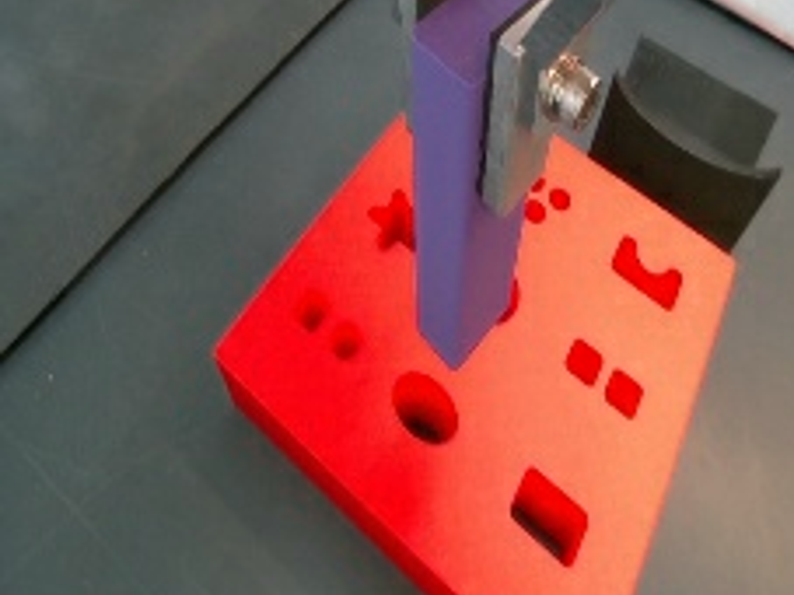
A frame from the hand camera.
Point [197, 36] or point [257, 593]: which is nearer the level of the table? point [257, 593]
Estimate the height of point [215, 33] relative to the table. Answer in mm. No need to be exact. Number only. 39
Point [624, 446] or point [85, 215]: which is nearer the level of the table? point [85, 215]
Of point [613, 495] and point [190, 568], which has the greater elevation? point [613, 495]
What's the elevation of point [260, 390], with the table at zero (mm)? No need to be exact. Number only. 49
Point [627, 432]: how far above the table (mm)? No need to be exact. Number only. 49
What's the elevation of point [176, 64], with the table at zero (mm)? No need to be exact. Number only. 41
